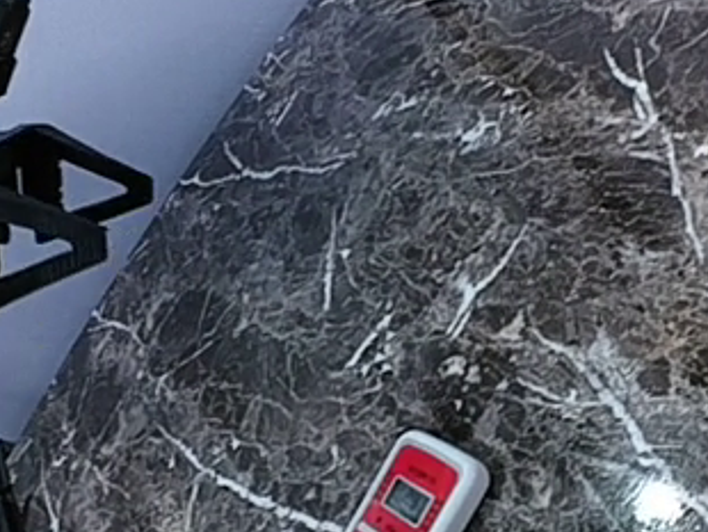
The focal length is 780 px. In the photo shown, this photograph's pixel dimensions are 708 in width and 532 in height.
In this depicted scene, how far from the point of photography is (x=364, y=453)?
0.39 m

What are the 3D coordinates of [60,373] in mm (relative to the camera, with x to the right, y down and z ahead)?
(-304, 106, 767)

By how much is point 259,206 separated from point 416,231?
0.664 ft

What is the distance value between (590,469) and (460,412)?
0.08 metres

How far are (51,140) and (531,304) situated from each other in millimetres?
260

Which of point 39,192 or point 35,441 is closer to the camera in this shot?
point 39,192

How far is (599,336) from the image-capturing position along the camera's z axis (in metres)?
0.33

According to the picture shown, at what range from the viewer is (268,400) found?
1.566 ft

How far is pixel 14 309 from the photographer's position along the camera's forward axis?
0.77m

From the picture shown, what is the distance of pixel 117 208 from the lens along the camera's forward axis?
414mm

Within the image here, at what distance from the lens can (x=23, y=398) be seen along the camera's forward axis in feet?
2.62

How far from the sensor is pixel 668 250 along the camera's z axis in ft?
1.08

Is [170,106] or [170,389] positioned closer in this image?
[170,389]

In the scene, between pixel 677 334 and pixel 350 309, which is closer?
pixel 677 334

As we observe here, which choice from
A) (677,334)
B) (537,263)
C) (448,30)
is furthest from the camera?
(448,30)

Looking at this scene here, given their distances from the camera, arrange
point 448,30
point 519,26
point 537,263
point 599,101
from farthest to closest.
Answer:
1. point 448,30
2. point 519,26
3. point 599,101
4. point 537,263

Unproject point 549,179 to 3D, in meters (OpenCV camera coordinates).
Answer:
(0.103, -0.047, 0.405)

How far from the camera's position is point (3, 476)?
748 millimetres

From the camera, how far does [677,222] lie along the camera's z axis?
1.091 feet

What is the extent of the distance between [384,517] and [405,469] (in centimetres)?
2.4

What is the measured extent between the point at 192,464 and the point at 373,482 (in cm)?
17.0

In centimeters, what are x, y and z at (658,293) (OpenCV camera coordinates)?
(13.1, 1.0, 32.0)

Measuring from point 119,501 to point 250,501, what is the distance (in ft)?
0.52
